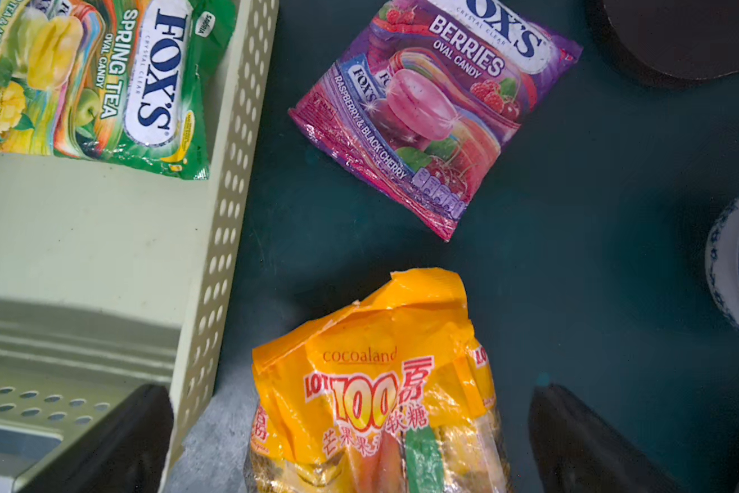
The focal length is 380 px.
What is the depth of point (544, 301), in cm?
26.3
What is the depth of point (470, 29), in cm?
25.9
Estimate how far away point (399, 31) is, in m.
0.266
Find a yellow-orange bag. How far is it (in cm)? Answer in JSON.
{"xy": [374, 438], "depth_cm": 20.1}
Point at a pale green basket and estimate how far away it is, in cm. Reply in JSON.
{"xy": [3, 286], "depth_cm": 25.6}
